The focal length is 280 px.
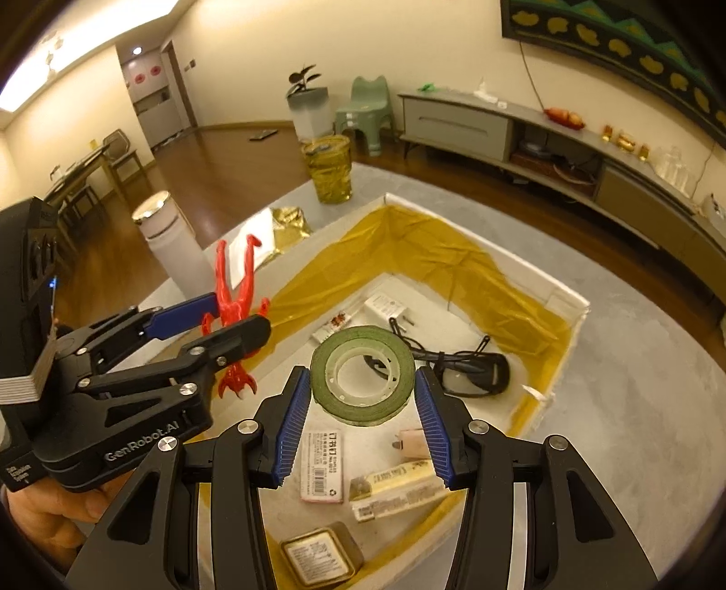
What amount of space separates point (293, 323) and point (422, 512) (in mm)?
224

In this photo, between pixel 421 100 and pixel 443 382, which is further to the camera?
pixel 421 100

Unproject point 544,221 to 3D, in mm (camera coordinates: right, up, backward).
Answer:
(890, 378, -1096)

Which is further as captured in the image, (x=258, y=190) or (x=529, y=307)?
(x=258, y=190)

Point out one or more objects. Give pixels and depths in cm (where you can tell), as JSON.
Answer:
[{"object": "small tin", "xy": [317, 561]}, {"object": "white box", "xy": [566, 327], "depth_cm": 18.4}, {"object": "green tape roll", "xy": [363, 374], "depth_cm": 27.9}, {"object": "white eraser", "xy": [322, 460], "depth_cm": 21.6}]

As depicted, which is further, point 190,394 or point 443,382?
point 443,382

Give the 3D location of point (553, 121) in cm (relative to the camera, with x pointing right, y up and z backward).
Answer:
(95.1, 87.8, -91.2)

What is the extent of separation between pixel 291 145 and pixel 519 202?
181.8 centimetres

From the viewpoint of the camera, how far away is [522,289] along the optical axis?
0.675 feet

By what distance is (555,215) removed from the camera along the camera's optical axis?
1107mm

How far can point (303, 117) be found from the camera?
1.802 m

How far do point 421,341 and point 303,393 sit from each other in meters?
0.206

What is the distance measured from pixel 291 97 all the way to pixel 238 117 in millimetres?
1813

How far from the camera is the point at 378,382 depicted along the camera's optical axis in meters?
0.272

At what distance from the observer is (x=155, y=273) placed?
4.226 feet

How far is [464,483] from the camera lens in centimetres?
6.2

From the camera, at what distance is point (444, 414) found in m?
0.084

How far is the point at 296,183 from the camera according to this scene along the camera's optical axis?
1586 mm
